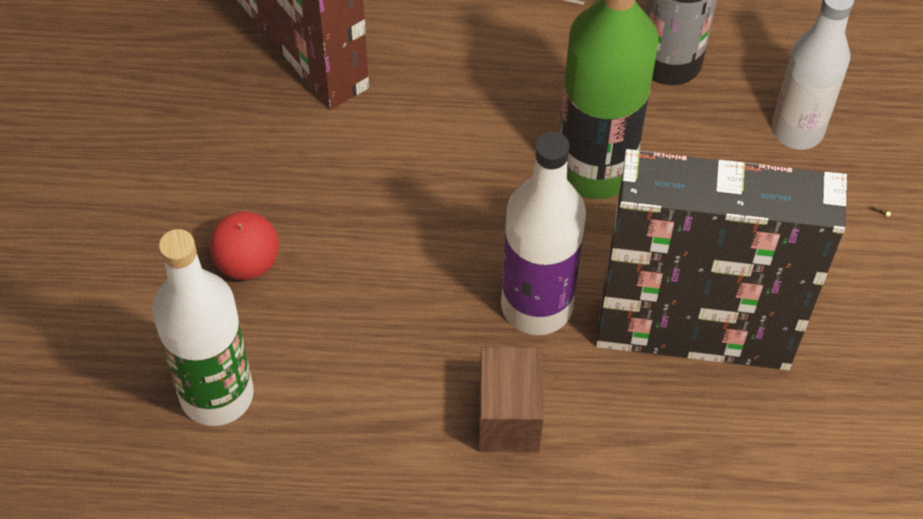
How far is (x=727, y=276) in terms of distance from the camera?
164.7cm

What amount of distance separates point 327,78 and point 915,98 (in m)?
0.662

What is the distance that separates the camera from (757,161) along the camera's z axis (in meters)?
1.924

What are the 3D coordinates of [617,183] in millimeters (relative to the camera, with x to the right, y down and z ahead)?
(168, -82, 1879)

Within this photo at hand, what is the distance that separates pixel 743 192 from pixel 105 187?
72.4cm

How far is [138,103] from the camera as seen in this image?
6.416ft

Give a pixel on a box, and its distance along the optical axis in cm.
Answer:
(718, 258), 162.0 cm

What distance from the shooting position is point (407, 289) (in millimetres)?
1841

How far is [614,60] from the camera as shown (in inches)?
66.47

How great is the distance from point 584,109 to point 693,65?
242 mm

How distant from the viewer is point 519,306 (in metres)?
1.775

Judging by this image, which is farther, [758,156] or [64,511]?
[758,156]

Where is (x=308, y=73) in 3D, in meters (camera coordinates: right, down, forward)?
(-0.170, -0.208, 1.944)

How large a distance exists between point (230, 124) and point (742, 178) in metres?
0.636

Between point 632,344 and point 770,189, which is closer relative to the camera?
point 770,189

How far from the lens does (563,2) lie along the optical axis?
203.1cm

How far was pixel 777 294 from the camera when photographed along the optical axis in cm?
166.4
